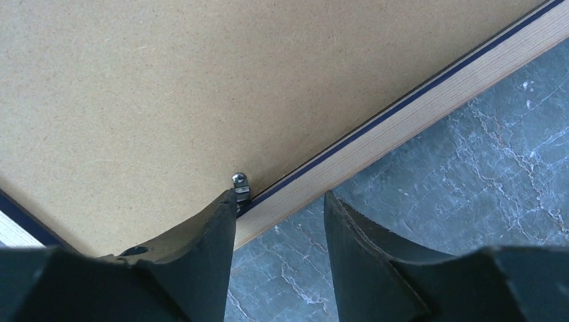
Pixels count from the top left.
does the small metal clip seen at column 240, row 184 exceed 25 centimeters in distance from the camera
no
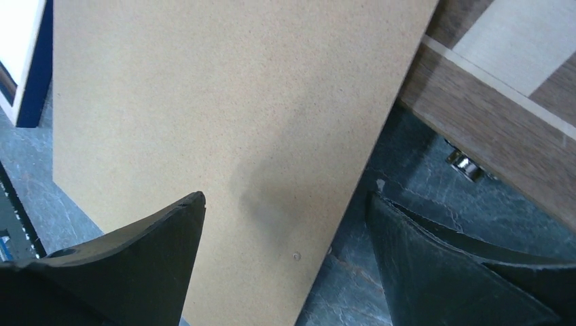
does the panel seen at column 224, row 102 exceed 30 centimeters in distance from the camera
no
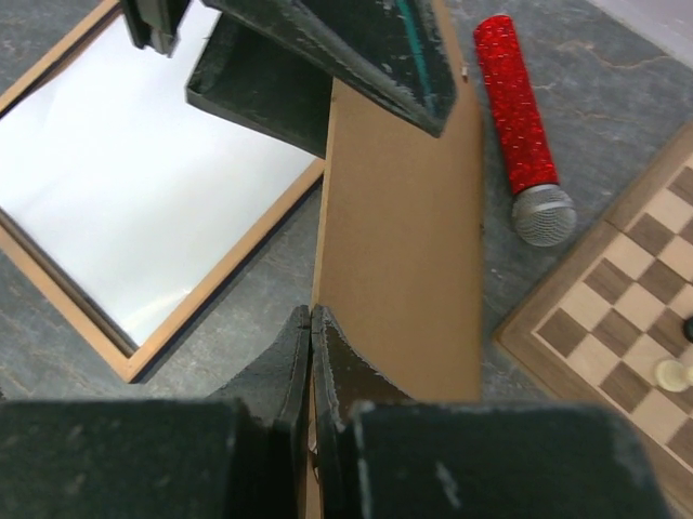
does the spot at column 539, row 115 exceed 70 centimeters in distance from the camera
no
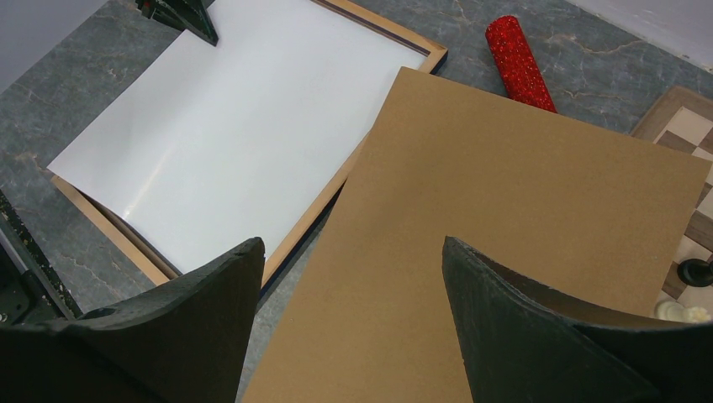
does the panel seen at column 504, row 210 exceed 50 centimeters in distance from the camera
no
